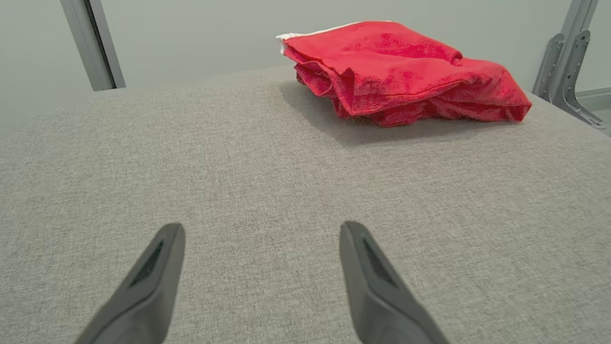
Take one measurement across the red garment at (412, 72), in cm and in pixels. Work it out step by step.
Real span ~ 15.4 cm
Edge pixels: (297, 76), (505, 69)
Span in pixels = sqrt((505 - 297)**2 + (76 - 69)**2) = 208 px
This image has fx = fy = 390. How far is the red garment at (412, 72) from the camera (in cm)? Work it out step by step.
Distance from the camera = focal length * real span / span in pixels = 390 * 15.4 / 208 = 28.9 cm
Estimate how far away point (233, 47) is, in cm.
75.3
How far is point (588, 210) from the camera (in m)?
0.227
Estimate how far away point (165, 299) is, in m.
0.084
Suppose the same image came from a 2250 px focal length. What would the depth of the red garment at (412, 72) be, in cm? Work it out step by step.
Distance from the camera = focal length * real span / span in pixels = 2250 * 15.4 / 208 = 166.6 cm
